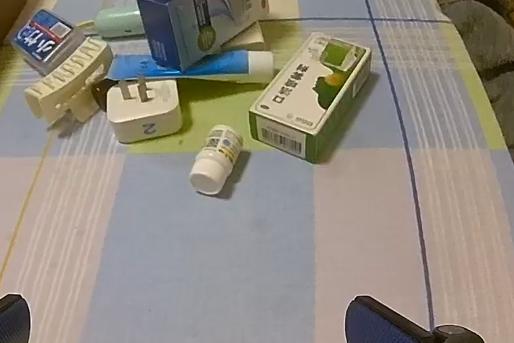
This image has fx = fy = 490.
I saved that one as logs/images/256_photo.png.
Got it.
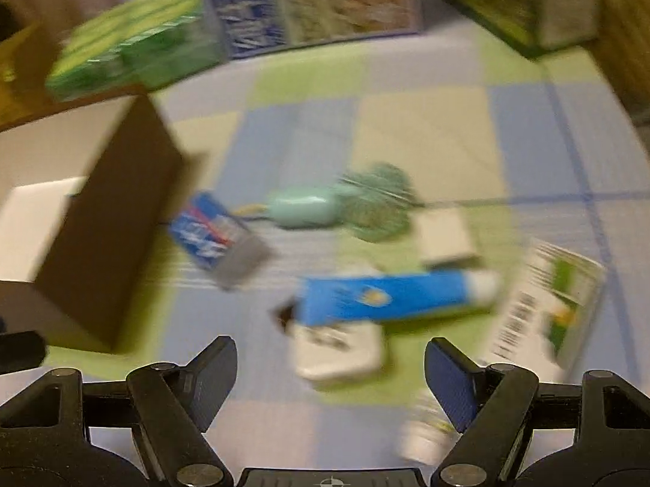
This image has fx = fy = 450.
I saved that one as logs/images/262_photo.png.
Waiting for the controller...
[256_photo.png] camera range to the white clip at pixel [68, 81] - 40.2 centimetres
